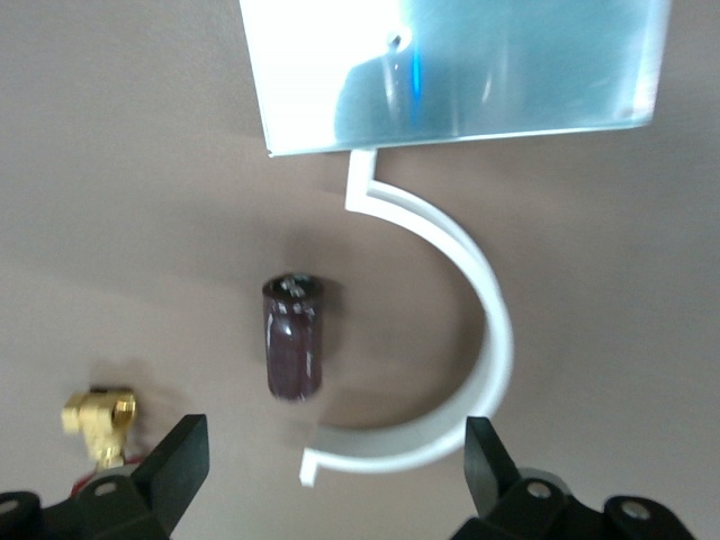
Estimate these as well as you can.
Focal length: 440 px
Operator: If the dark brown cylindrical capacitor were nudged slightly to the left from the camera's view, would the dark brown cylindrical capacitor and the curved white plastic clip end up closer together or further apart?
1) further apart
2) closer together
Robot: 1
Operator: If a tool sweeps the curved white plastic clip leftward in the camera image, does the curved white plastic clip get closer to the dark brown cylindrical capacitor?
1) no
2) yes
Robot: 2
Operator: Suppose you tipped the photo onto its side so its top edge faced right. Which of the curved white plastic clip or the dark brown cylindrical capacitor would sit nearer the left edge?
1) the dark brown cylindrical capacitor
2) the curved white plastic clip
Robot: 2
